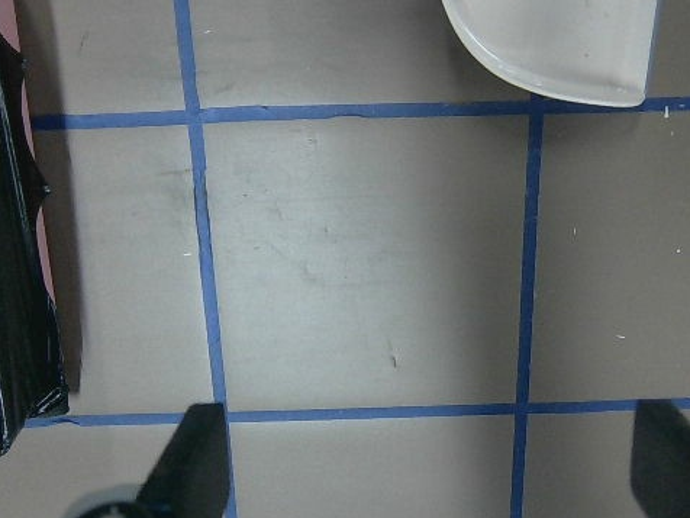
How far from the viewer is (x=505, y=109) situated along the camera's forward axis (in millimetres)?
463

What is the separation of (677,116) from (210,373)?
391 millimetres

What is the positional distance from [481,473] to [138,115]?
38.2 cm

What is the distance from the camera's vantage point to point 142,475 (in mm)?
562

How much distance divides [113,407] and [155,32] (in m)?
0.286

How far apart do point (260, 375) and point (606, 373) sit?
0.270 metres

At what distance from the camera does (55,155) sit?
1.583 ft

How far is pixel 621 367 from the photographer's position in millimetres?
521

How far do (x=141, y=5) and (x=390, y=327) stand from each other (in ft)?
0.932

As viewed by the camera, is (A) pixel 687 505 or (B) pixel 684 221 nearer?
(A) pixel 687 505

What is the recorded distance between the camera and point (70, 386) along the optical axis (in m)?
0.538

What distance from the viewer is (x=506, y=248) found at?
0.494m

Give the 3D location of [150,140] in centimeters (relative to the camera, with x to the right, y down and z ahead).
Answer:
(-13.5, -8.3, 47.7)

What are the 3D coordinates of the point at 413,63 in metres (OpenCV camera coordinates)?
(0.047, -0.133, 0.456)

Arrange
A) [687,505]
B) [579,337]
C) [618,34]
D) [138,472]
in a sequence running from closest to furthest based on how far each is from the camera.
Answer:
[687,505] < [618,34] < [579,337] < [138,472]

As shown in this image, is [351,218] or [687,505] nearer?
[687,505]

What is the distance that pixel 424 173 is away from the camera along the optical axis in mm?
479

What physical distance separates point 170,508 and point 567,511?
53.1 cm

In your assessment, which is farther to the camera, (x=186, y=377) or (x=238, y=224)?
(x=186, y=377)

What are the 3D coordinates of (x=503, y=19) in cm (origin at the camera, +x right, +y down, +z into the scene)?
(10.5, -15.9, 44.2)

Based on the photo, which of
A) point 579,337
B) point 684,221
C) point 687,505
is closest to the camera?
point 687,505

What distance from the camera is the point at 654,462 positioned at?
13.0cm

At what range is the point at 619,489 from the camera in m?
0.556
